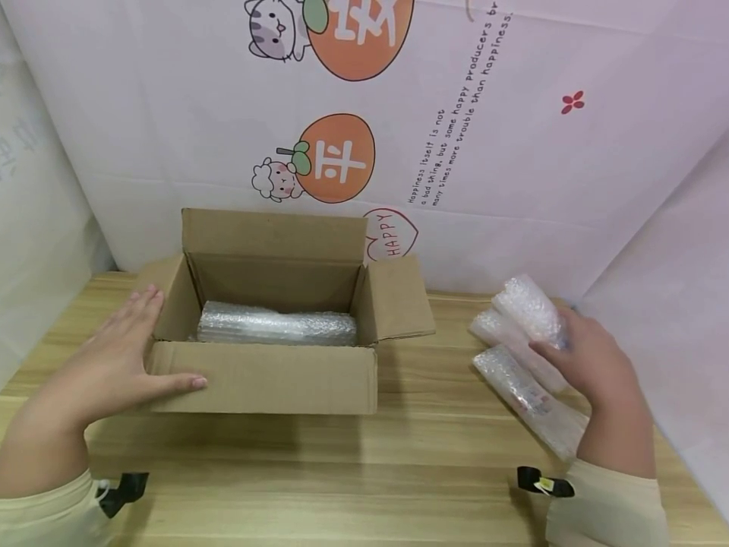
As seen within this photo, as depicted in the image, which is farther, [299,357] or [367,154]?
[367,154]

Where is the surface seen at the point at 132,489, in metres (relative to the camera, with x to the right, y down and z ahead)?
(-0.237, 0.246, 0.349)

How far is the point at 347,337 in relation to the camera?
52.8 centimetres

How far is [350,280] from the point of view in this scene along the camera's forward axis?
0.571m

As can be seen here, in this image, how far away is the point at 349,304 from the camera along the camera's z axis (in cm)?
60.3

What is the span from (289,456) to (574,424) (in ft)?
1.369

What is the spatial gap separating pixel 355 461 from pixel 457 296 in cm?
45.3

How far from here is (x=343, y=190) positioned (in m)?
0.608

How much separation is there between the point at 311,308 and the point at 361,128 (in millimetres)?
321

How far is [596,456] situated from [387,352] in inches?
12.69

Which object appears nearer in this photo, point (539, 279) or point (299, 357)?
point (299, 357)

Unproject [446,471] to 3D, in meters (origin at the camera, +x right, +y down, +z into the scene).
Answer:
(0.109, 0.298, 0.503)

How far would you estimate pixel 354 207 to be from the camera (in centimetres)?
63.2

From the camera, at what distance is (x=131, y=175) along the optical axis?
567 millimetres

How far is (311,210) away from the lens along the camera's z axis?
629 millimetres

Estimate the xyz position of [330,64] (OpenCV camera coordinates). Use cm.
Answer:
(-4.5, -30.3, 46.7)

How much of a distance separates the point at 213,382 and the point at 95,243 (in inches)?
19.50

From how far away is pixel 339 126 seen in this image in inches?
20.89

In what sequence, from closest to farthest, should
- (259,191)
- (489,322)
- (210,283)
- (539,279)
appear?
(210,283), (259,191), (489,322), (539,279)

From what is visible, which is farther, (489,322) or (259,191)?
(489,322)

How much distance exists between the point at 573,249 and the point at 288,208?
1.792ft

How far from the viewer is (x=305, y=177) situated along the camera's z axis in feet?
1.916

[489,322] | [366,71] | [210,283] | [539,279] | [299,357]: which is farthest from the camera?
[539,279]
